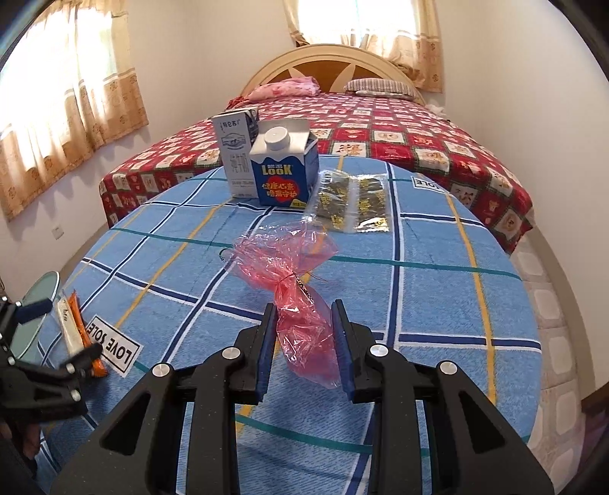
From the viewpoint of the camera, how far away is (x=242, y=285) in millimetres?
207

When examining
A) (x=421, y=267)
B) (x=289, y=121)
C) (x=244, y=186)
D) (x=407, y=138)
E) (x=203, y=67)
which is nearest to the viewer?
(x=421, y=267)

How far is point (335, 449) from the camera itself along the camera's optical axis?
98 mm

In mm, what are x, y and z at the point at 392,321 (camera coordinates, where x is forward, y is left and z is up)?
(160, -68, -54)

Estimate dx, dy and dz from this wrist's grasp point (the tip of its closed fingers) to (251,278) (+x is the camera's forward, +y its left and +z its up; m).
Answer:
(0.011, 0.031, 0.019)

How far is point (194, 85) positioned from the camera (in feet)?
6.831

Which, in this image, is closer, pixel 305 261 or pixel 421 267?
pixel 305 261

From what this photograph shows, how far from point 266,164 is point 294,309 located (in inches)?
8.37

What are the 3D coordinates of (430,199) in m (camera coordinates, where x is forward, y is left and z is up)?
(0.267, -0.168, 0.066)

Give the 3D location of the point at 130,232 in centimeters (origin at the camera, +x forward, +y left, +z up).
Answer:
(29.6, 26.5, 2.7)

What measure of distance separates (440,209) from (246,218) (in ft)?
0.805

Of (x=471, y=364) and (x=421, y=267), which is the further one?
(x=421, y=267)

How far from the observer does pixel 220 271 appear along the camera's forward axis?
0.224m

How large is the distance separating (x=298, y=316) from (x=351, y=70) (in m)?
2.454

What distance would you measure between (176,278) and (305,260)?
15.3 centimetres

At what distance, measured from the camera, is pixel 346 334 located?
8.5 centimetres

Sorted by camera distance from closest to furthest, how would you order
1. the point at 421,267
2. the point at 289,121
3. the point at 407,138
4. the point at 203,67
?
the point at 421,267 < the point at 289,121 < the point at 407,138 < the point at 203,67

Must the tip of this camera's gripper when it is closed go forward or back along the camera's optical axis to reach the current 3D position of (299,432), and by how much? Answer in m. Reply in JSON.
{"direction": "back", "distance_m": 0.020}

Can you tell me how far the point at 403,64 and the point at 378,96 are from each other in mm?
611

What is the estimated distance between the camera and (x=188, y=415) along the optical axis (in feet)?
0.357

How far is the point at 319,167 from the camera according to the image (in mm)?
349

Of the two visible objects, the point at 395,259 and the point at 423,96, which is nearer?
the point at 395,259

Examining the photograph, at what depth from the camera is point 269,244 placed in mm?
157

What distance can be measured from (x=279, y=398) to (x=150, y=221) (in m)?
0.322

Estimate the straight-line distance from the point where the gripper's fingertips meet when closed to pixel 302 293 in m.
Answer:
0.012

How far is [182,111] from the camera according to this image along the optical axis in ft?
6.749

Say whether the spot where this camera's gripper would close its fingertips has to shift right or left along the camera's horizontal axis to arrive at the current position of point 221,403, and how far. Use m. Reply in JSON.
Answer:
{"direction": "left", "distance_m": 0.023}
